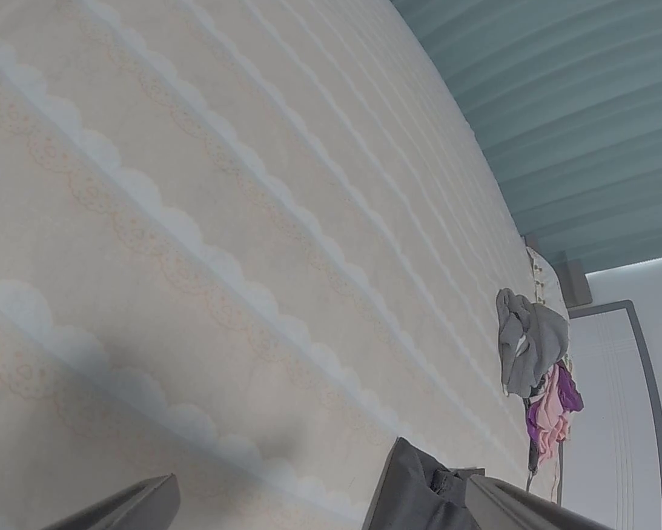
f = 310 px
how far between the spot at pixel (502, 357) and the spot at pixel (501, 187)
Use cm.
In the real scene, the spot at pixel (502, 357) and the spot at pixel (501, 187) are separated by 131.0 cm, point to point.
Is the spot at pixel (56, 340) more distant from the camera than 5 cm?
yes
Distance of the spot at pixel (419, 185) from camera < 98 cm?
yes
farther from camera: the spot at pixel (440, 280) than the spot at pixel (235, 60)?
yes
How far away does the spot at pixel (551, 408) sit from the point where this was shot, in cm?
The image puts the spot at pixel (551, 408) at a depth of 60.1 cm.
